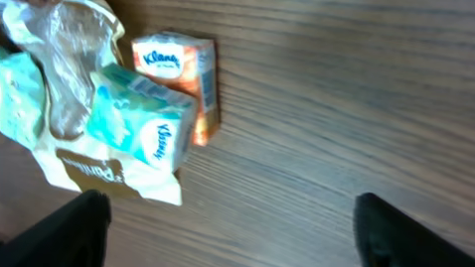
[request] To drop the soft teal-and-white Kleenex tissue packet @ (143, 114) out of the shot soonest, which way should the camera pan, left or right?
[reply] right
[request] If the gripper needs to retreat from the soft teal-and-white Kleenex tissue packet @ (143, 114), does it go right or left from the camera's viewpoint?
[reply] right
